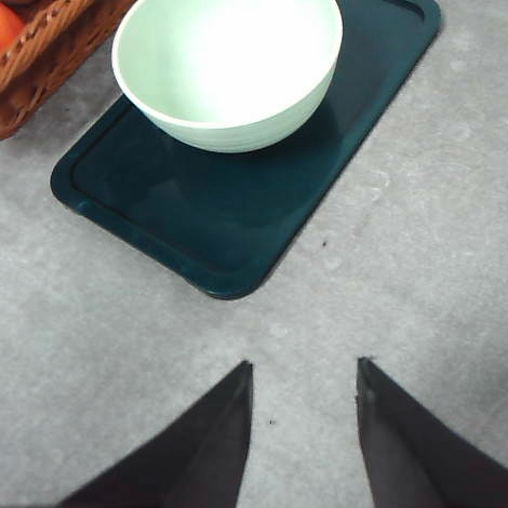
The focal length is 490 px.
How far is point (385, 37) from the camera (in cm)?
35.2
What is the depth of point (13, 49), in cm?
29.0
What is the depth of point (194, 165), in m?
0.321
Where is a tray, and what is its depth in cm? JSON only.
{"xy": [218, 216], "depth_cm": 30.3}
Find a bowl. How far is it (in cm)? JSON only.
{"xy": [227, 75], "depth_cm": 33.4}
